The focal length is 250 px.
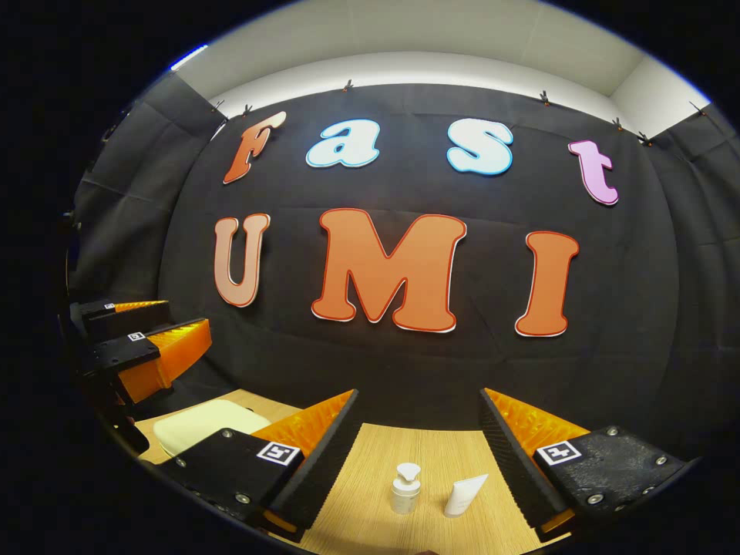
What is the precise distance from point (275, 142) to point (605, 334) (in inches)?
51.84

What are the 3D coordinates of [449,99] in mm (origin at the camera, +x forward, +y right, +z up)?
(594, 223, 691)

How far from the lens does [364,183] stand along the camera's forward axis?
62.9 centimetres

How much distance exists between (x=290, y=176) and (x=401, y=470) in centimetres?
88.6

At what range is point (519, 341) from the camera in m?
0.53

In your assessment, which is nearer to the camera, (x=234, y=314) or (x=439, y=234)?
(x=439, y=234)

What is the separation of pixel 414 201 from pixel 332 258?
0.27 m

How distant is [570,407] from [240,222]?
4.148 ft

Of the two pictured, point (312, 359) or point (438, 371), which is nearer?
point (438, 371)

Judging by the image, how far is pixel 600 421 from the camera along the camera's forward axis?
431 mm

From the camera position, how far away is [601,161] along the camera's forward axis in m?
0.47

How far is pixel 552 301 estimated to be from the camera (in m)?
0.51

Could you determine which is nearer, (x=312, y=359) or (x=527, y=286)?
(x=527, y=286)

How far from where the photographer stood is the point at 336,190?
2.118ft

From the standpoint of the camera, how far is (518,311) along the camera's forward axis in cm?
53.4

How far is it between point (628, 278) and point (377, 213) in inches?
32.72

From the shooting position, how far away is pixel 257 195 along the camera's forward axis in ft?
2.29

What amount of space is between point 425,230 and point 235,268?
583 millimetres

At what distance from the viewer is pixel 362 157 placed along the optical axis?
2.105 feet

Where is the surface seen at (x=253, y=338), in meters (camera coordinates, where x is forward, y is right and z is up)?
(0.689, -0.373, -0.206)

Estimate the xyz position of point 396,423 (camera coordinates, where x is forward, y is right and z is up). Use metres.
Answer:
(0.616, 0.058, -0.497)
